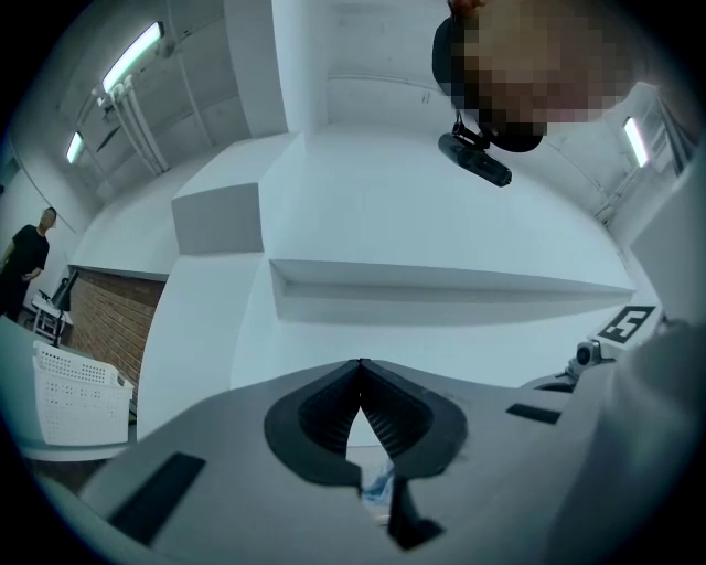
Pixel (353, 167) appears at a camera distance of 0.743 meters.
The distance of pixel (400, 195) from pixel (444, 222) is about 0.205 meters.
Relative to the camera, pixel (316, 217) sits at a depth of 0.549 meters.
